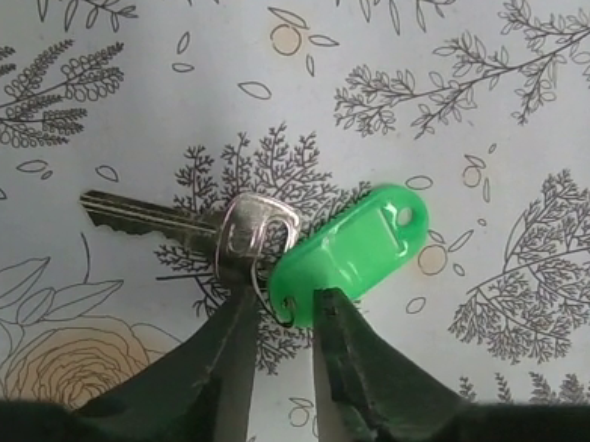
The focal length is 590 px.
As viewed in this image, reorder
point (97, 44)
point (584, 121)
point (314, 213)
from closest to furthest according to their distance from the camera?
point (97, 44), point (314, 213), point (584, 121)

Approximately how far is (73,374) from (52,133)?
0.190 ft

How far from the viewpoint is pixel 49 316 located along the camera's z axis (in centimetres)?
13.7

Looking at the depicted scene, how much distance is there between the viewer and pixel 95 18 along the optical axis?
0.423ft

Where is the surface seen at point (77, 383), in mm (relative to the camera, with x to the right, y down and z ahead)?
(-53, 40, 142)

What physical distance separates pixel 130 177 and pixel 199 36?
36 mm

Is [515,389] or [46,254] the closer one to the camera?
[46,254]

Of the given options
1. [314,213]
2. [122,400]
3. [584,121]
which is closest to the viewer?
[122,400]

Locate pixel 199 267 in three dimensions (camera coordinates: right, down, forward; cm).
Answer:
(-2.4, 1.2, 14.6)

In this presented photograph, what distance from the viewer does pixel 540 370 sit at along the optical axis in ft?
0.61

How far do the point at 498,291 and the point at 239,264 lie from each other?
0.263ft

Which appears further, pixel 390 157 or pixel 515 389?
pixel 515 389

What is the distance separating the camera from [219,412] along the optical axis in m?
0.08

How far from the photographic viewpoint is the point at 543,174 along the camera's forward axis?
17.2cm

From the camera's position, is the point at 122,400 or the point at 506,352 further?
the point at 506,352

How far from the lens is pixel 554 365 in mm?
186

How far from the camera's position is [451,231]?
0.544 feet

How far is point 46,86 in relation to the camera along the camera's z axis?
0.422ft

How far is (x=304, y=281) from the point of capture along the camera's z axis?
15.0 cm

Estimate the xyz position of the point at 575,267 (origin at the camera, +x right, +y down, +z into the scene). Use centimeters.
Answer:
(8.8, 1.5, 18.2)

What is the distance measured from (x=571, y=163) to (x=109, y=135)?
0.430 ft

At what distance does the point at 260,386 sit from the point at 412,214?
0.202 ft

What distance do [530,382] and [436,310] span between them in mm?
45
